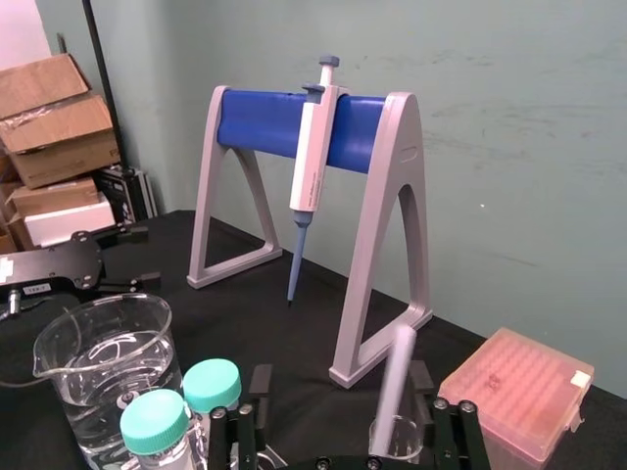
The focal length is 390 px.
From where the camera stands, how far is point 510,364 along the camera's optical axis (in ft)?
1.10

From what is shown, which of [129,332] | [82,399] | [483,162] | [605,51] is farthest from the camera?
[483,162]

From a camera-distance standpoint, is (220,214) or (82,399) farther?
(220,214)

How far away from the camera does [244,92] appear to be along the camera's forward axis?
1.533 feet

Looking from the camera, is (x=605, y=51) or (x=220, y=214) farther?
(x=220, y=214)

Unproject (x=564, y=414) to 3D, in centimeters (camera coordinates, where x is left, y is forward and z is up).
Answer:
(-18.5, 28.6, -13.0)

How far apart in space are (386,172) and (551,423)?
22.8 centimetres

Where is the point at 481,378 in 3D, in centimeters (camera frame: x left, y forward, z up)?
(-13.8, 32.1, -11.5)

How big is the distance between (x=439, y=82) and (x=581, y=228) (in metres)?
0.33

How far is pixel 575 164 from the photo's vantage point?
1.848 feet

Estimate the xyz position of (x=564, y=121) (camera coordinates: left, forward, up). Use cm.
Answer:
(-36.0, 55.6, 17.4)

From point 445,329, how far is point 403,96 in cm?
28.0

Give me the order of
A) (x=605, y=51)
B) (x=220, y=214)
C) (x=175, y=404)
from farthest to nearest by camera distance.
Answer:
(x=220, y=214), (x=605, y=51), (x=175, y=404)

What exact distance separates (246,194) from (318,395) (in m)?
0.89

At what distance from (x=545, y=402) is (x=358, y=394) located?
160 mm

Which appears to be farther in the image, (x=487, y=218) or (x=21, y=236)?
(x=21, y=236)

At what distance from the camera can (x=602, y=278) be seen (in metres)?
0.59

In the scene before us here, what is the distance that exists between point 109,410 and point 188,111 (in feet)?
3.82

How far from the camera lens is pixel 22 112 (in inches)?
56.41

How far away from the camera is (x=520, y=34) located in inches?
21.99

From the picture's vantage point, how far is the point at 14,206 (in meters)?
1.54

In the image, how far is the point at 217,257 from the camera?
2.155ft

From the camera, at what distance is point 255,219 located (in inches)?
47.22
